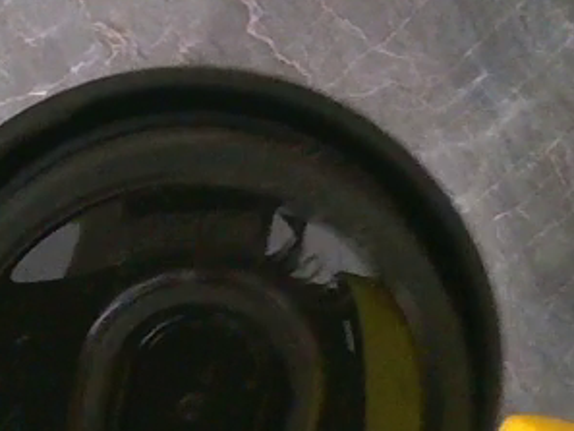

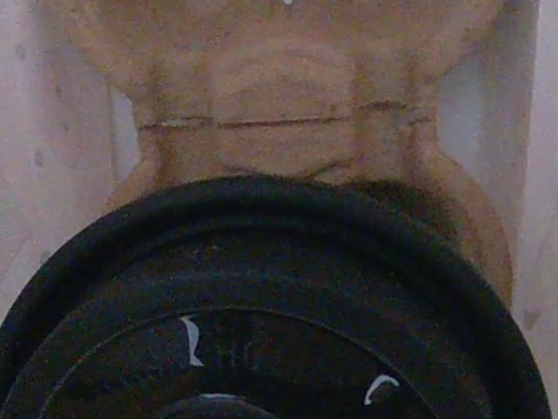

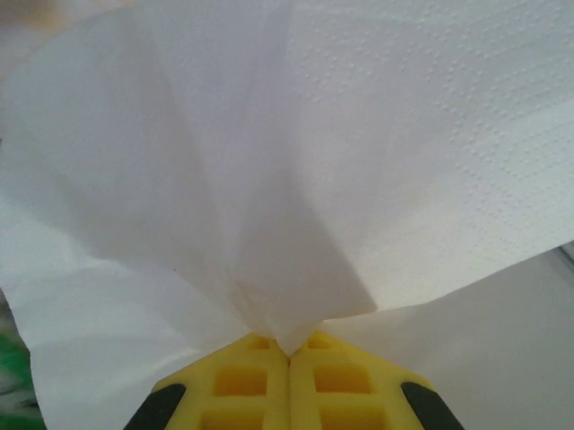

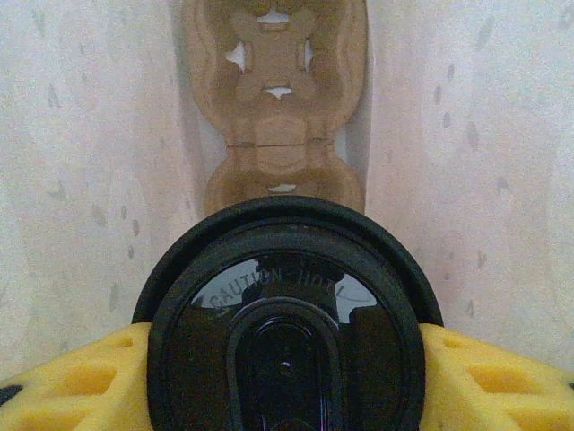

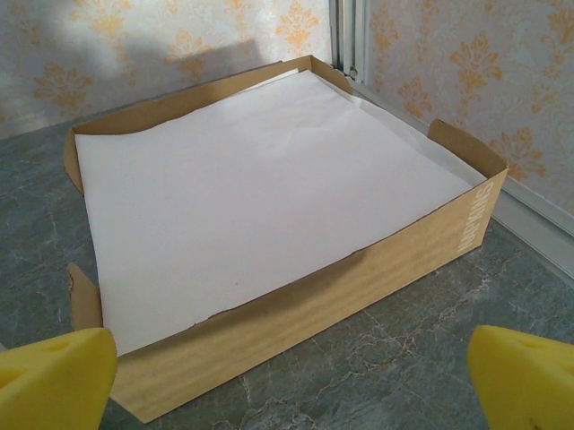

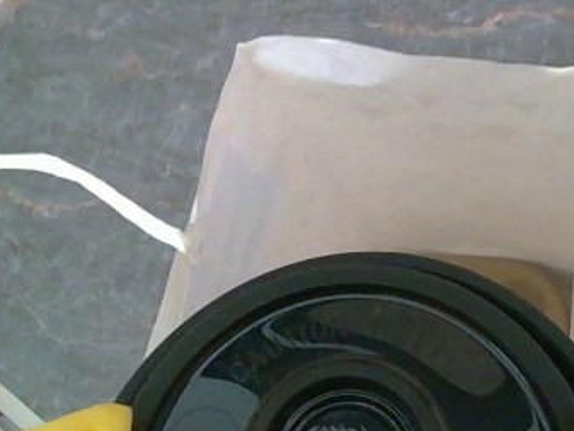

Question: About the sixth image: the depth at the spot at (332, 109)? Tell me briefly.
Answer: The camera is 23.4 cm from the spot at (332, 109).

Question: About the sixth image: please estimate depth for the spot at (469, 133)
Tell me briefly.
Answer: It's roughly 23.0 cm from the lens.

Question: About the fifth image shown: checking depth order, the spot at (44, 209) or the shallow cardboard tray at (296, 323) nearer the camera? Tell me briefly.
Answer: The shallow cardboard tray at (296, 323) is closer to the camera.

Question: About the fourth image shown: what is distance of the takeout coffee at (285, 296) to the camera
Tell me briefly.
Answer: 8.6 cm from the camera.

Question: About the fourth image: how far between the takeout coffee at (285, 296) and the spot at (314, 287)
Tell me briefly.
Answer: Around 0.8 cm, point to point.

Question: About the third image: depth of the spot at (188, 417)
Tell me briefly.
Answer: It's roughly 5.5 cm from the lens.

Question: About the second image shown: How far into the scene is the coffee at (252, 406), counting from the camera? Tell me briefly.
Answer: Approximately 7.6 cm.

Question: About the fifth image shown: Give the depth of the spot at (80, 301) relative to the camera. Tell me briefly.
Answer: Close to 14.3 cm.

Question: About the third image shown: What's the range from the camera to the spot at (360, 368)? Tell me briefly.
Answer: Around 7.0 cm.

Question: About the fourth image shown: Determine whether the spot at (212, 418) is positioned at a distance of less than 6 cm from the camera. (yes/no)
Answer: No

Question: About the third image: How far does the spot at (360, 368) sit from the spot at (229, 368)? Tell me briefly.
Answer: 2.6 cm

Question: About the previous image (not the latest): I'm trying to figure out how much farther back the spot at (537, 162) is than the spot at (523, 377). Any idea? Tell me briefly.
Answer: 22.0 cm behind.

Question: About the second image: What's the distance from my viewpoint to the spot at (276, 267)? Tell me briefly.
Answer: The depth is 7.9 cm.

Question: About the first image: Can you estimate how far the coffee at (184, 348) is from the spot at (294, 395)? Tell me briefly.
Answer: Around 1.6 cm.

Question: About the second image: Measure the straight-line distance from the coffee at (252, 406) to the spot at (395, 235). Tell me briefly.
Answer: It's about 3.3 cm.

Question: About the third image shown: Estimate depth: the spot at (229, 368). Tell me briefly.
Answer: Estimated at 7.0 cm.

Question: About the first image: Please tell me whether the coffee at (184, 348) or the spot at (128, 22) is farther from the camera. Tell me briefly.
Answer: The spot at (128, 22) lies farther out.

